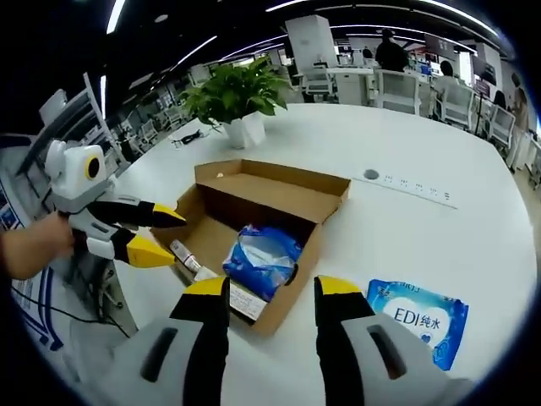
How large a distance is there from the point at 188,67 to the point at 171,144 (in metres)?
6.111

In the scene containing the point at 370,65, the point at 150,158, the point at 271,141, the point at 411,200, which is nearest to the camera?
the point at 411,200

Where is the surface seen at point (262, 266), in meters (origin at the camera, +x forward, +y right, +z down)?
(0.231, -0.012, 0.091)

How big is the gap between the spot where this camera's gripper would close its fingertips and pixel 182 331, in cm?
9.2

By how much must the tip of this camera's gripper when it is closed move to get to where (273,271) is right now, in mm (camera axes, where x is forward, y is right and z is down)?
(91, -9, 39)

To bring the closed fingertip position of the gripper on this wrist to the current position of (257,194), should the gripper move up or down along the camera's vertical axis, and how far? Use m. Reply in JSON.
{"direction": "up", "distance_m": 0.066}

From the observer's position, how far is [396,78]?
3.708 ft

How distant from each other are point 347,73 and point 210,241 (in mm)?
3055

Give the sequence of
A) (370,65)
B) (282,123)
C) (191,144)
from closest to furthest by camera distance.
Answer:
(282,123), (191,144), (370,65)

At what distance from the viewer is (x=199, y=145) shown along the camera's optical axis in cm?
86.1

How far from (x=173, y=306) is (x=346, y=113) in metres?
0.913

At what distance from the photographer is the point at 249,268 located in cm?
23.2

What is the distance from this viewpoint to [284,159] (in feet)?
1.723

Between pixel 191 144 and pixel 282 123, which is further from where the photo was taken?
pixel 191 144

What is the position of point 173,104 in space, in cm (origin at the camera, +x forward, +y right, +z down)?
(490.0, -343.0, -334.0)

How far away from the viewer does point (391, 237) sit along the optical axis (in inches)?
10.26

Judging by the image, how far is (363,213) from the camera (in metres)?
0.315

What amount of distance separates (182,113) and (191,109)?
5.481m

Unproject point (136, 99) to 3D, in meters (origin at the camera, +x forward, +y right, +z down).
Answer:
(4.076, -4.679, -3.477)

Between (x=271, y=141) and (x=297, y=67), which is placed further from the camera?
(x=297, y=67)

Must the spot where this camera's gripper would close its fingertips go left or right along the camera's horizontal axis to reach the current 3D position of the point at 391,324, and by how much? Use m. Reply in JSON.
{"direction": "right", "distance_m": 0.033}

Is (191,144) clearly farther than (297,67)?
No

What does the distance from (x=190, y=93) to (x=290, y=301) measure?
64.0 cm

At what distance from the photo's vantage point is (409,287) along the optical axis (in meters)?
0.162

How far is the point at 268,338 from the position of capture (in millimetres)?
200

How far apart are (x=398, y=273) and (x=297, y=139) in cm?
52.6

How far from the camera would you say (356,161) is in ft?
1.432
